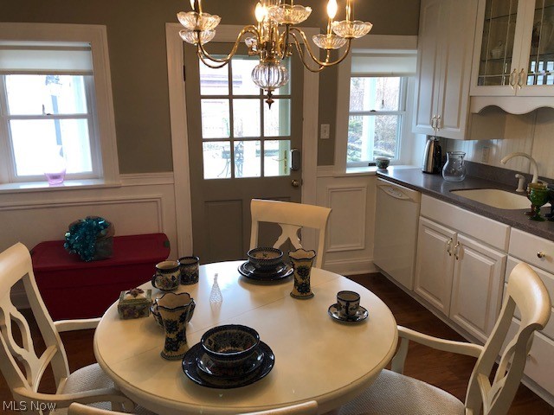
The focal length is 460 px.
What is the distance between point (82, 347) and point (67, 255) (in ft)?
2.01

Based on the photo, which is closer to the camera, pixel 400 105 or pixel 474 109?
pixel 474 109

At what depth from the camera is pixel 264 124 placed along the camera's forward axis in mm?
3383

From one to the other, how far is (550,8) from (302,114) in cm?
166

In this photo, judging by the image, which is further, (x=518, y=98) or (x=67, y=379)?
(x=518, y=98)

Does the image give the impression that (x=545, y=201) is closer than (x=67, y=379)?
No

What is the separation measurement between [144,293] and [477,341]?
2043 millimetres

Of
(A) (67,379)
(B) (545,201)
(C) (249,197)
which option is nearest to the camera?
(A) (67,379)

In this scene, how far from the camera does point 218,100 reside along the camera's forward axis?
10.7 ft

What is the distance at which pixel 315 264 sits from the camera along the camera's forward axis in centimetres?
239

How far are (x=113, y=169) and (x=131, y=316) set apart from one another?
6.03 feet

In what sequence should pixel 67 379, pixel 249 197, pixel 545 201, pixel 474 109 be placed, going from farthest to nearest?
1. pixel 249 197
2. pixel 474 109
3. pixel 545 201
4. pixel 67 379

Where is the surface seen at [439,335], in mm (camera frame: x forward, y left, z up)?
(2875, -1025, -812)

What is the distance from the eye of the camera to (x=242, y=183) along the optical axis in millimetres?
3416

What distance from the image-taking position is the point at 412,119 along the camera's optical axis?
11.9 feet

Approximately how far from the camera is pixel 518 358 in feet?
4.01

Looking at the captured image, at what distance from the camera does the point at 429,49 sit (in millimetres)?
3332

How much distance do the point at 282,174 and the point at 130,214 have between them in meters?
1.17

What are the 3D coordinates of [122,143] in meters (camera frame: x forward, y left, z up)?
(3.16, 1.07, 0.44)

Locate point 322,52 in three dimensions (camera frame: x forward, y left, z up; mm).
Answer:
(3518, -351, 1201)

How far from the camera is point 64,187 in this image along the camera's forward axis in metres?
3.13

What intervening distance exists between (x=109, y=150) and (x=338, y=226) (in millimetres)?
1863

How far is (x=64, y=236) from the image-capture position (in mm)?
3248
